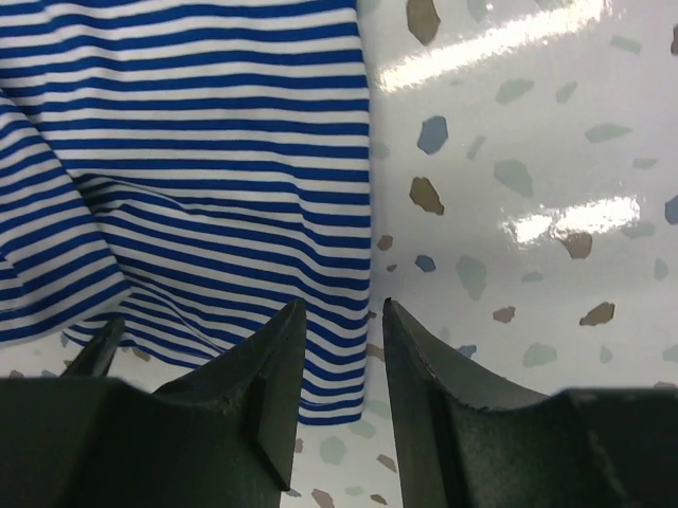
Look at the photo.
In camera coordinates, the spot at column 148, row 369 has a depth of 26.0 centimetres.
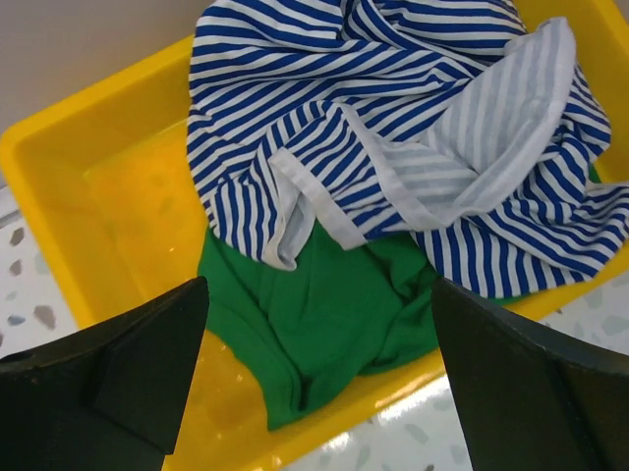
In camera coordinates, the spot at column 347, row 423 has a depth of 21.3 centimetres.
